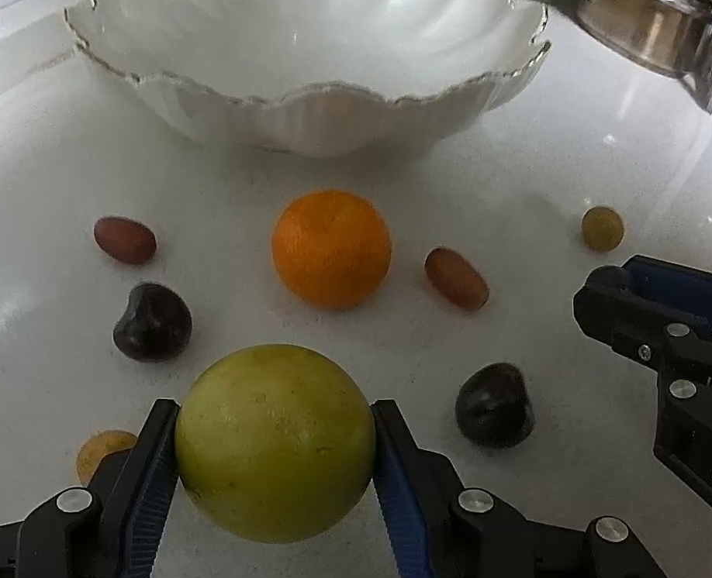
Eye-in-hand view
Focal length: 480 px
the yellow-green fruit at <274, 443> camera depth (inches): 3.4
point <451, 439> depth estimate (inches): 6.3
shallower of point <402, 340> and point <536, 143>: point <402, 340>
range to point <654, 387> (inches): 7.1
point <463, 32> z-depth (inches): 11.6
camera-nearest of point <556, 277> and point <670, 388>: point <670, 388>
